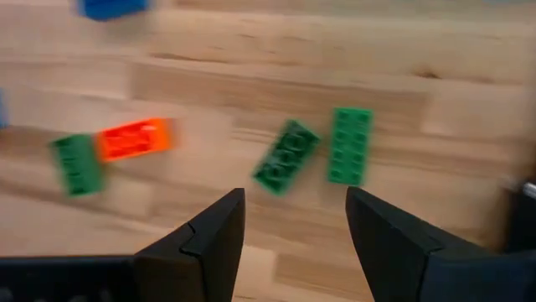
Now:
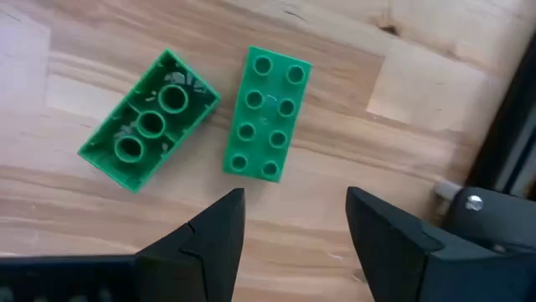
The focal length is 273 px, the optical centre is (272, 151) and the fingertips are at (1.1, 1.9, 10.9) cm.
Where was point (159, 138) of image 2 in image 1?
[290, 165]
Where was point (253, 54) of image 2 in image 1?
[336, 111]
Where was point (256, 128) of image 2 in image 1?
[344, 153]
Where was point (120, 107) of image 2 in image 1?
[269, 152]
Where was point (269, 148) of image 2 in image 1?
[353, 164]
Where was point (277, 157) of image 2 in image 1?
[359, 169]
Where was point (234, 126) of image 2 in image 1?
[331, 153]
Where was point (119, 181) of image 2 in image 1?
[269, 192]
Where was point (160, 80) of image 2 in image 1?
[287, 134]
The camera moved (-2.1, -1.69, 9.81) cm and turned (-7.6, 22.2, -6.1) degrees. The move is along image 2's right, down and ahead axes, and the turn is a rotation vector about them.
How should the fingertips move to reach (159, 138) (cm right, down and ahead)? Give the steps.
In image 1: (290, 165)
Lens distortion: small, but there's too little parallax to triangulate reliably
Depth by eye ~ 13.3 cm
Right of the camera = (x - centre x) * depth / focal length = (159 - 272) * 13.3 / 273 = -5.5 cm
Down from the camera = (y - centre y) * depth / focal length = (138 - 151) * 13.3 / 273 = -0.6 cm
Offset = (right, down, depth) - fingertips = (-5.5, -0.6, 13.3) - (1.1, 1.9, 10.9) = (-6.6, -2.5, 2.4) cm
Is that point where the fingertips would close? no
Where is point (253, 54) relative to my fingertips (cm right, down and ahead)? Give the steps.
In image 1: (336, 111)
Lens distortion: small
Without the rotation = (336, 111) rotated by (7.6, -22.2, 6.1) degrees = (235, 75)
Shift in y = 75 - 54 = 21 px
Pixels from centre = 75 - 151 = -76 px
Depth = (focal length * move down - pixels from centre * move ahead) / shift = (273 * (-1.69) - (-76) * 9.81) / 21 = (-461.37 - (-745.56)) / 21 = 284.19 / 21 = 13.5 cm
Right of the camera = (x - centre x) * depth / focal length = (253 - 272) * 13.5 / 273 = -0.9 cm
Down from the camera = (y - centre y) * depth / focal length = (54 - 151) * 13.5 / 273 = -4.8 cm
Offset = (right, down, depth) - fingertips = (-0.9, -4.8, 13.5) - (1.1, 1.9, 10.9) = (-2.0, -6.7, 2.6) cm
Is that point where the fingertips would close? no
